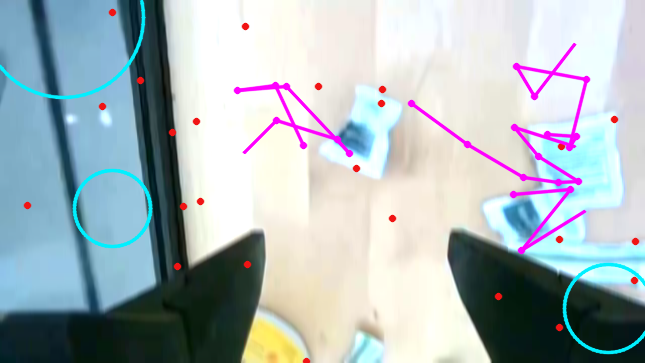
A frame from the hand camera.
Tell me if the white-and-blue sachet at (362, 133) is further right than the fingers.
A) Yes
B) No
A) Yes

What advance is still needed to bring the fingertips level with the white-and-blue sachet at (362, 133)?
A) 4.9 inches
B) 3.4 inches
A) 4.9 inches

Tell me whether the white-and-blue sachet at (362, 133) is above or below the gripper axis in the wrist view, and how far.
Up 0.5 inches.

